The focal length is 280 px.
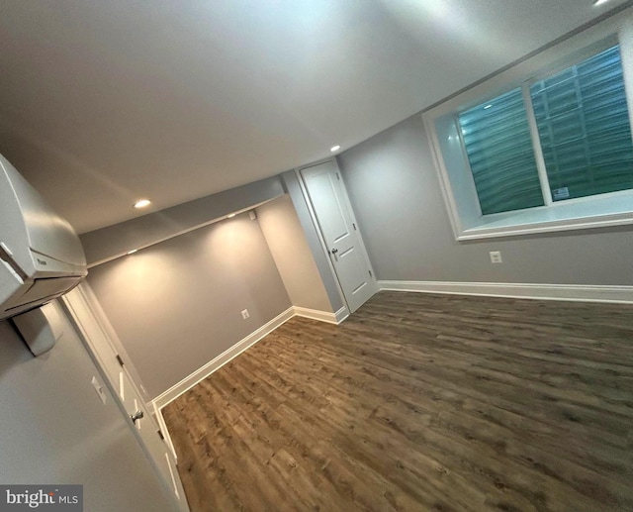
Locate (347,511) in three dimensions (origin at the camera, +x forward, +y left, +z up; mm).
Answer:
(1627, -180, -1475)

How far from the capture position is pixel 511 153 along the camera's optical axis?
2.91 m

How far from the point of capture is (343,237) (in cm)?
405

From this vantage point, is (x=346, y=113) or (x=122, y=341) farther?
(x=122, y=341)

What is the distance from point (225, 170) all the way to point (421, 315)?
2639mm

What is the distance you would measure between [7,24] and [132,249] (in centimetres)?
236

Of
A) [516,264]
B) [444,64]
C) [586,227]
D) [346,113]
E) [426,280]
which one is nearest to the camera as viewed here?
[444,64]

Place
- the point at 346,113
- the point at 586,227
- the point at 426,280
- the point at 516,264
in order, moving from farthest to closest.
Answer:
the point at 426,280 > the point at 516,264 > the point at 586,227 > the point at 346,113

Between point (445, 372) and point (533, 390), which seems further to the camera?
point (445, 372)

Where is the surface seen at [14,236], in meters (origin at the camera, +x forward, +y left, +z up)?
(0.43, 0.46, 0.03)

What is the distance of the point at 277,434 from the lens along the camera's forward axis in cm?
238

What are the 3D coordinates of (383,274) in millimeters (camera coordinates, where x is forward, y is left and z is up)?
(4289, -1017, -286)

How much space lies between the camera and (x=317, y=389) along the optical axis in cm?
274

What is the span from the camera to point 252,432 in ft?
8.20

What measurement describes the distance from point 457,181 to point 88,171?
10.6 feet

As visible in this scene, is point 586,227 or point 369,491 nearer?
point 369,491

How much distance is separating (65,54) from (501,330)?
324cm

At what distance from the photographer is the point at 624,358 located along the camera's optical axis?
194 centimetres

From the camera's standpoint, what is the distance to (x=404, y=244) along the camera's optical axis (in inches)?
149

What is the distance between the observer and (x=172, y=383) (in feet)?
11.4

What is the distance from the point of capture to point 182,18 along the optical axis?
26.7 inches

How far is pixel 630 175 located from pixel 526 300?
1343 mm

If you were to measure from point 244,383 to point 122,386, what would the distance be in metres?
1.49
